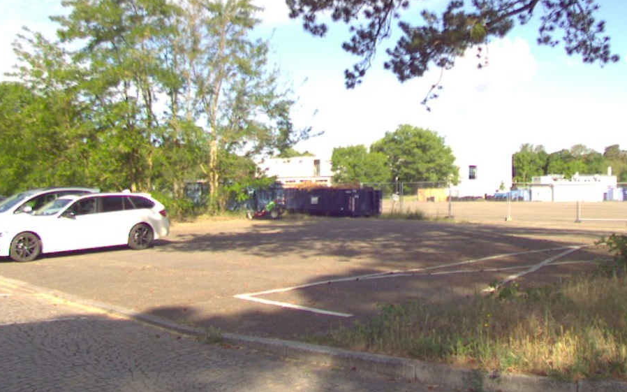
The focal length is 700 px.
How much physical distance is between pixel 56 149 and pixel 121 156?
2411 mm

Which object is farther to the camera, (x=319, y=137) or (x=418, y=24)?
(x=319, y=137)

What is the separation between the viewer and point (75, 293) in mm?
10743

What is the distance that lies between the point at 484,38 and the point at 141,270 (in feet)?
25.3

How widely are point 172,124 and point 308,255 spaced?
12567 millimetres

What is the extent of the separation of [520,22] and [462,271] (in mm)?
5384

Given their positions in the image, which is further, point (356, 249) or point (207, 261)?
point (356, 249)

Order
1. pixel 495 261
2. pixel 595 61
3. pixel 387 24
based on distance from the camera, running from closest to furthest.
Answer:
1. pixel 495 261
2. pixel 387 24
3. pixel 595 61

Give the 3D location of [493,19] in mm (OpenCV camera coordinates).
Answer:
(3454, -3287, 13170)

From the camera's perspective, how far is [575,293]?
8.09 meters

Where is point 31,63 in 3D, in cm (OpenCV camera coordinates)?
(-1043, -478, 2582)

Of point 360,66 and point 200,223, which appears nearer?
point 360,66

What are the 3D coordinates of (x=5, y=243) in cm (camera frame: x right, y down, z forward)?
(-669, 100, 1531)

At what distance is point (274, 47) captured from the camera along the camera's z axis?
32.3 metres

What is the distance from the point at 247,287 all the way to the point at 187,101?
19306mm

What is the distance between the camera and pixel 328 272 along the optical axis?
12321 mm

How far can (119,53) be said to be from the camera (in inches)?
1040

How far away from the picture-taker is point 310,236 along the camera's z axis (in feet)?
66.3

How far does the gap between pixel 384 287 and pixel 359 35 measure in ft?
20.0

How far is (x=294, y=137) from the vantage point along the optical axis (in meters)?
29.9

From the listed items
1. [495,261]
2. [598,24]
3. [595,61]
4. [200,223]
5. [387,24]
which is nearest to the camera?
[495,261]

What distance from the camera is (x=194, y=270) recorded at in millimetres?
13006

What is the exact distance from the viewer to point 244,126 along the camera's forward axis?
3203cm
